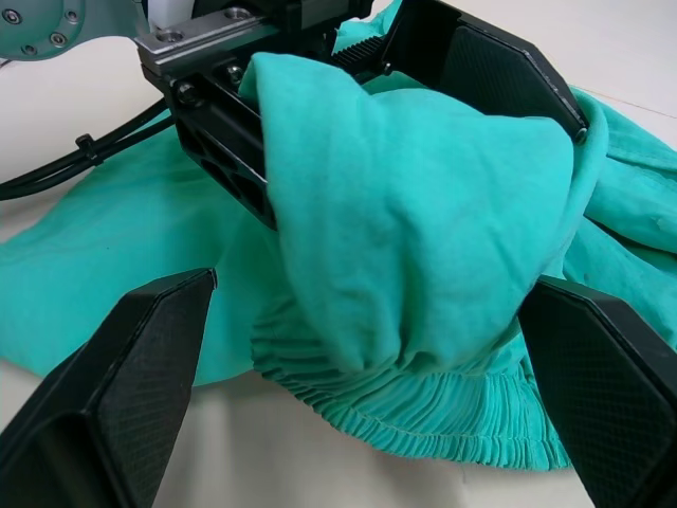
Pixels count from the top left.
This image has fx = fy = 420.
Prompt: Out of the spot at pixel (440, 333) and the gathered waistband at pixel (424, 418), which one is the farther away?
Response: gathered waistband at pixel (424, 418)

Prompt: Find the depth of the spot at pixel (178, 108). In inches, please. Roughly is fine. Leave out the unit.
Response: 4

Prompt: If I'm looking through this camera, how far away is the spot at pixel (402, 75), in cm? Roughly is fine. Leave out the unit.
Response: 17

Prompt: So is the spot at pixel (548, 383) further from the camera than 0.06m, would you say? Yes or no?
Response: yes

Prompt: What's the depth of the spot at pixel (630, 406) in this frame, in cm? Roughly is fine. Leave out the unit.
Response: 6

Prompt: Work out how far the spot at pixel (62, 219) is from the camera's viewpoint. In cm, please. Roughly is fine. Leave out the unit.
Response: 18

